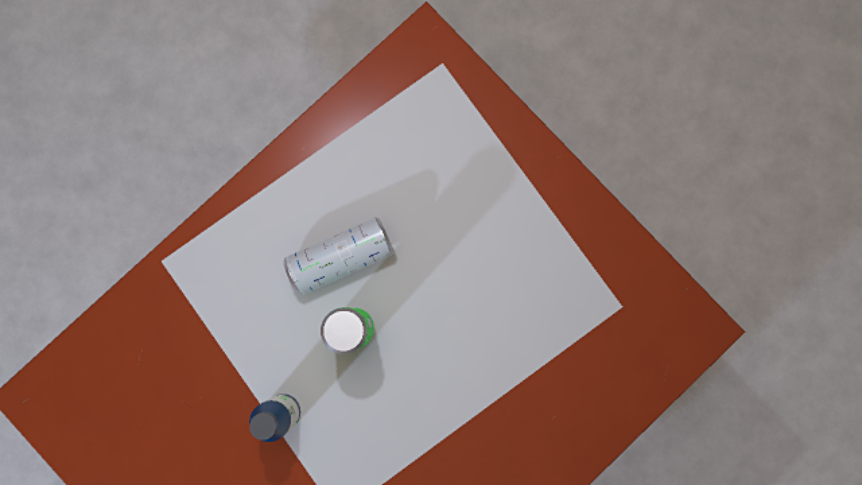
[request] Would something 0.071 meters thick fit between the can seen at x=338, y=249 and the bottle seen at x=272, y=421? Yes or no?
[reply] yes
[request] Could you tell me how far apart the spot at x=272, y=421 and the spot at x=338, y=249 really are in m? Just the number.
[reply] 0.222
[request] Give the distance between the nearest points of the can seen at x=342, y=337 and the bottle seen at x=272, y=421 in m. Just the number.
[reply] 0.091
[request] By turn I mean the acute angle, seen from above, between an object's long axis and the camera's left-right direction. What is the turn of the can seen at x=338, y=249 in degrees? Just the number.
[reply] 24
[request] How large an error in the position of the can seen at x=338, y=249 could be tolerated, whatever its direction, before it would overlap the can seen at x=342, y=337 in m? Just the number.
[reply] 0.038
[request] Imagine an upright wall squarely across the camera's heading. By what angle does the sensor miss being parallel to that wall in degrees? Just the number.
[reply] 85
